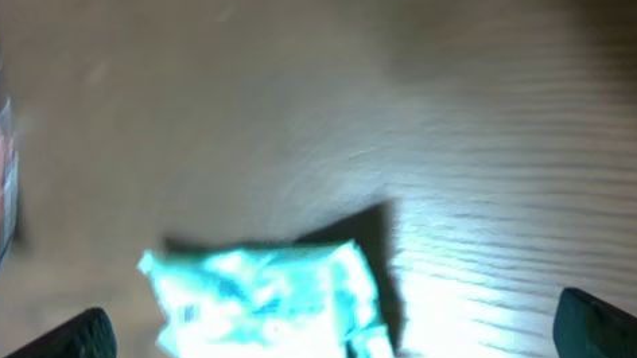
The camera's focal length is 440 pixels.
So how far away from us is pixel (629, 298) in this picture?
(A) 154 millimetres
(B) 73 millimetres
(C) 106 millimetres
A
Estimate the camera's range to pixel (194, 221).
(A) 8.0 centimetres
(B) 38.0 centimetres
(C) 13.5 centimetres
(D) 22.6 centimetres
D
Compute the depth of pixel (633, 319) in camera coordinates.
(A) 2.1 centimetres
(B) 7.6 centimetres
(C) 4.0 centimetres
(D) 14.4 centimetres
B
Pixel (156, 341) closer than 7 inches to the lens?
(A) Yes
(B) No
B
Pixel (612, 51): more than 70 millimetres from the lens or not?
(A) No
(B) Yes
B
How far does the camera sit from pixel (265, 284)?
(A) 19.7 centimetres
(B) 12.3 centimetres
A
